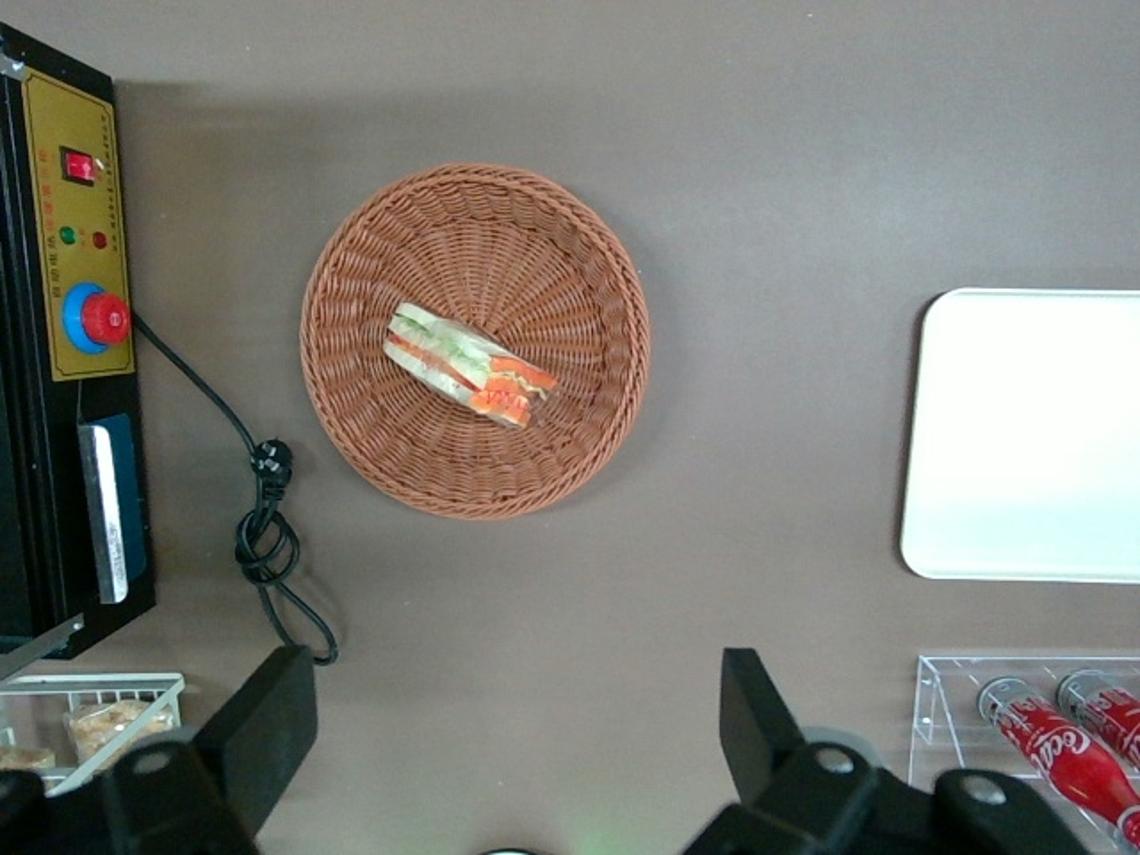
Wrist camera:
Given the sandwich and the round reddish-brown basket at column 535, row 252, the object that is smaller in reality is the sandwich.
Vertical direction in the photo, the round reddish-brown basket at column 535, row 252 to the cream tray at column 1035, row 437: down.
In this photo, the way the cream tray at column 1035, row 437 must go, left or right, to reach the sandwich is left.
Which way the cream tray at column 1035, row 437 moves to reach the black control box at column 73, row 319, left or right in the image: left.
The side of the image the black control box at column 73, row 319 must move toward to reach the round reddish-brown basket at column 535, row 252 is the right.
